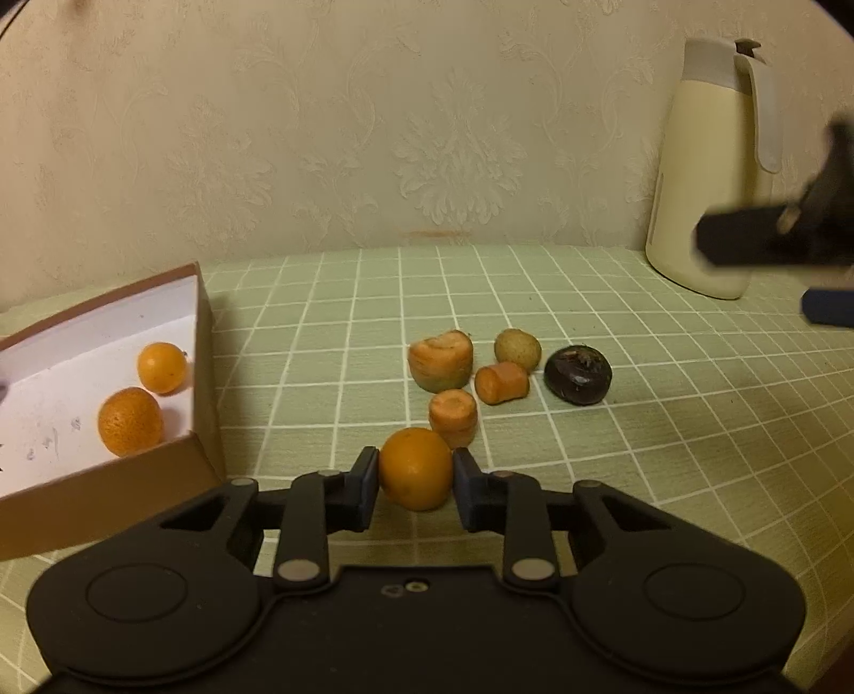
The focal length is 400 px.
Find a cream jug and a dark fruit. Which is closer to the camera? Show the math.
Cream jug: pixel (710, 176), depth ≈ 26.6 cm
Dark fruit: pixel (577, 373), depth ≈ 20.7 cm
Comparison: 20.7 < 26.6
Closer: dark fruit
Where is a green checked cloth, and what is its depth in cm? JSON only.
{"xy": [667, 427], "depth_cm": 19.5}
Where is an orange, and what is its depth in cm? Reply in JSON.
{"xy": [414, 468], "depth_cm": 13.1}
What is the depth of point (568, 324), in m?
0.280
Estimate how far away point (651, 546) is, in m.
0.061
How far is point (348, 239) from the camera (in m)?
0.417
